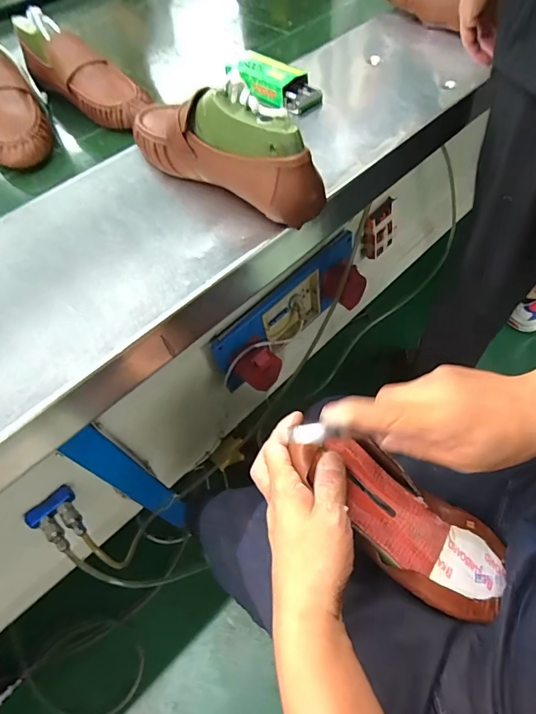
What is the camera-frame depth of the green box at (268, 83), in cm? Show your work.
Opposite edges: (225, 66), (322, 103)
Real size across the line of sight: about 13.8 cm
Size in the image = sqrt((322 - 225)^2 + (103 - 66)^2) = 104 px
Focal length: about 410 px
Depth = focal length * real size / size in the image = 410 * 13.8 / 104 = 54.4 cm
